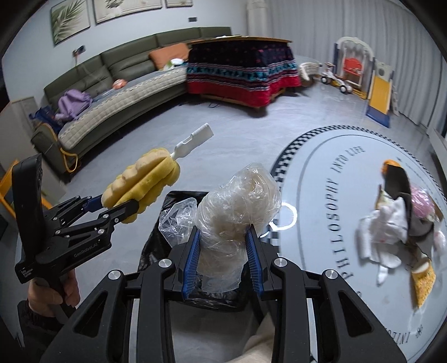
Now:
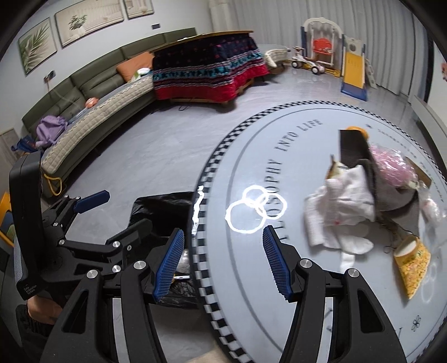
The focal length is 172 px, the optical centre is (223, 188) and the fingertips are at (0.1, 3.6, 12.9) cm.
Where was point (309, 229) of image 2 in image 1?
[362, 244]
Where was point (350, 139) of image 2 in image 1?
[393, 173]
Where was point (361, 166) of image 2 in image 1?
[402, 198]
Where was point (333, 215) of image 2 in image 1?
[382, 234]
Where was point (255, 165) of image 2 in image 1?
[317, 182]
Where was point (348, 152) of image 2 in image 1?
[391, 184]
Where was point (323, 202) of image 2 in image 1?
[375, 224]
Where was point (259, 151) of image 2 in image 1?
[318, 169]
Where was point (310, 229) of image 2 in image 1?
[363, 244]
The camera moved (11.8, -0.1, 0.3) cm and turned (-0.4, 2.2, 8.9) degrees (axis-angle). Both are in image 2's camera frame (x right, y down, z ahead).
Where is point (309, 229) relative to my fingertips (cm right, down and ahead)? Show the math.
In image 1: (362, 244)
Lens distortion: too large to triangulate
Depth ≈ 22.0 cm
Right of the camera ≈ 12.3 cm
Down from the camera ≈ 5.9 cm
From the fingertips = (right, down, depth) - fingertips = (12.3, 5.9, 22.0) - (0.1, 3.6, 12.9) = (12.2, 2.3, 9.1) cm
Is that point where the fingertips would close? no
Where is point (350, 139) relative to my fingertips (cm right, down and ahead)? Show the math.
In image 1: (393, 173)
Lens distortion: too large to triangulate
Depth ≈ 22.8 cm
Right of the camera ≈ 21.9 cm
Down from the camera ≈ -8.4 cm
From the fingertips = (right, down, depth) - fingertips = (21.9, -8.4, 22.8) - (0.1, 3.6, 12.9) = (21.8, -12.0, 9.9) cm
Is that point where the fingertips would close? no
